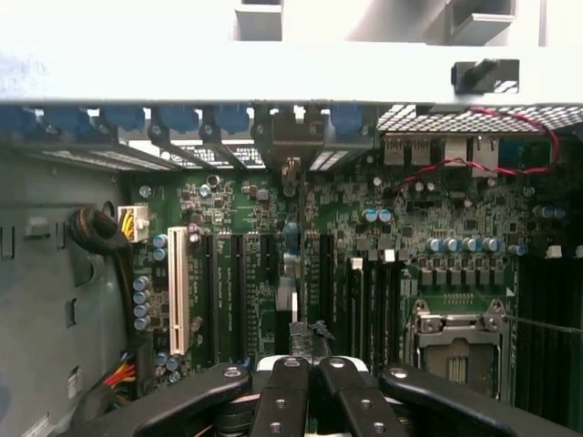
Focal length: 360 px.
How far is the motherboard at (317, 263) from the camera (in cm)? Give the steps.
Real size ≈ 27.3 cm
Opposite edges: (134, 257), (517, 271)
Size in the image = √((517 - 134)² + (271 - 257)²) = 383 px
Distance = focal length × real size / size in the image = 360 × 27.3 / 383 = 25.7 cm
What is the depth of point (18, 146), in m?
0.14
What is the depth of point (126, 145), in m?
0.15
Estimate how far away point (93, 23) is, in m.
0.25
